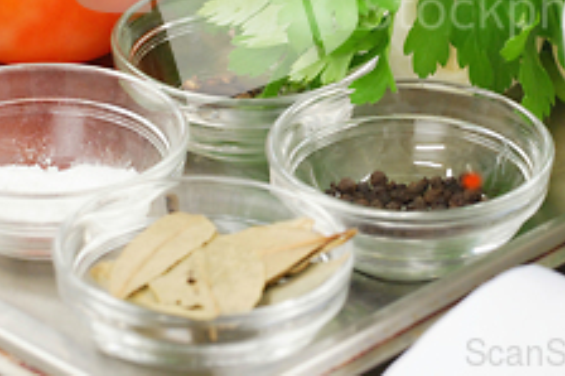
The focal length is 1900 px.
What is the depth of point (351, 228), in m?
0.46
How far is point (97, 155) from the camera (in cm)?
50.2
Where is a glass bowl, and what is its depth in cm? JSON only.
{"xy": [180, 331], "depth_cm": 42.4}
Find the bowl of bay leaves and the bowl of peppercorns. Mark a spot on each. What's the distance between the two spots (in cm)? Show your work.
Bowl of bay leaves: at (203, 273), depth ≈ 43.6 cm
Bowl of peppercorns: at (414, 172), depth ≈ 50.1 cm
Difference across the image ≈ 5.3 cm
Depth difference = 50.1 - 43.6 = 6.5 cm
Total distance = √(difference across the image² + depth difference²) = √(5.3² + 6.5²) = 8.4 cm
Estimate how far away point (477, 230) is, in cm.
46.1
